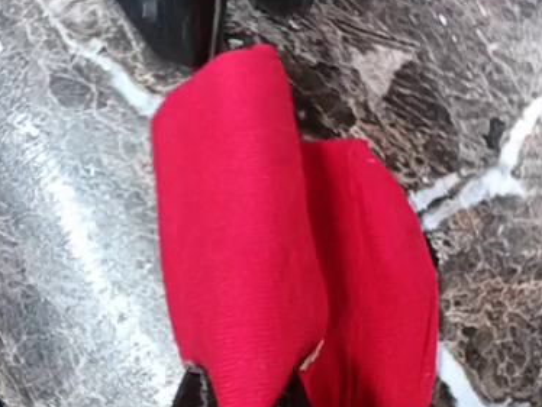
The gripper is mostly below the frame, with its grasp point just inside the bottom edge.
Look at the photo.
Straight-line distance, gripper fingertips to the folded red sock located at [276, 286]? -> That's about 20 mm.
